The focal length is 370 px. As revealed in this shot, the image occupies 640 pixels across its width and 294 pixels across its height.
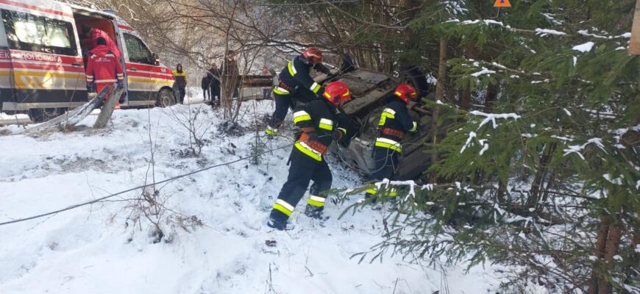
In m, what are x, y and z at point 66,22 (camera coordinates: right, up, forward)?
(-4.81, 2.37, 7.09)

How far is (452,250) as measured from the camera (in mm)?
2715

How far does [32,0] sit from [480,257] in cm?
799

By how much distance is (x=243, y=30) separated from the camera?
6270 mm

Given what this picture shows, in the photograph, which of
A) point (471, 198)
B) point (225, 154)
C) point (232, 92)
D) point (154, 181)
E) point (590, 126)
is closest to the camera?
point (590, 126)

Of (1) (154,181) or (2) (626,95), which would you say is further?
(1) (154,181)

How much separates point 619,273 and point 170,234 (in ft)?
10.4

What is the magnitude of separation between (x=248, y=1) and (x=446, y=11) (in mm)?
3239

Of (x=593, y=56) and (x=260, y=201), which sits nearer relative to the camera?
(x=593, y=56)

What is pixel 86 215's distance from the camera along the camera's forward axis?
10.4ft

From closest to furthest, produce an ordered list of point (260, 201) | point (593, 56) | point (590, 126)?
point (593, 56) → point (590, 126) → point (260, 201)

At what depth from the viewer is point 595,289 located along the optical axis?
2402 mm

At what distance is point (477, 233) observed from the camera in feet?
8.52

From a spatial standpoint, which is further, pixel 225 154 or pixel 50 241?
pixel 225 154

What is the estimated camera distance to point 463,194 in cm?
272

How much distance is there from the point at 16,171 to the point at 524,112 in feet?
15.7

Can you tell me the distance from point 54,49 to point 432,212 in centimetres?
730

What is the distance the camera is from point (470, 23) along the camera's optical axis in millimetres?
2408

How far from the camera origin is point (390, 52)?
579cm

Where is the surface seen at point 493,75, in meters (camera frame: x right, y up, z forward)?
(1.11, 0.46, 2.39)

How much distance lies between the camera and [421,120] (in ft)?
17.2

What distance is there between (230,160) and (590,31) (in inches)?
160

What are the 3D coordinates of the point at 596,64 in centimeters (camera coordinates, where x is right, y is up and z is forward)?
(124, 37, 167)
